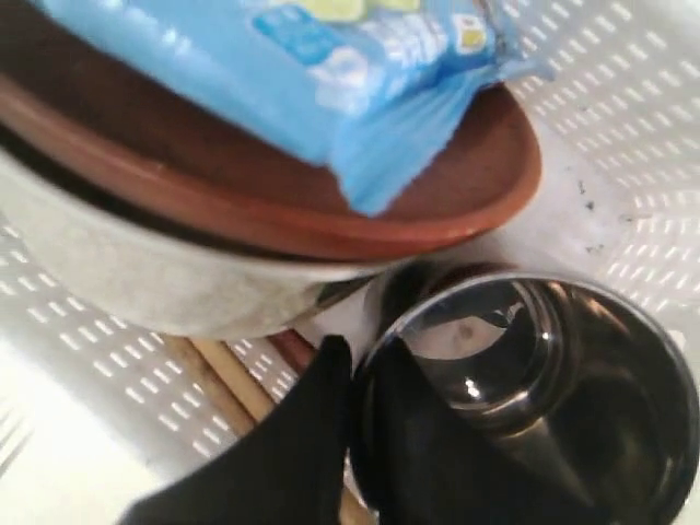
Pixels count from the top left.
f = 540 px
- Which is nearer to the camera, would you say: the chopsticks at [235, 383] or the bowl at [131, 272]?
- the bowl
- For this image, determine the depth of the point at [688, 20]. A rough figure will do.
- approximately 108 millimeters
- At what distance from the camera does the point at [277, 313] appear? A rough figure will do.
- approximately 119 millimeters
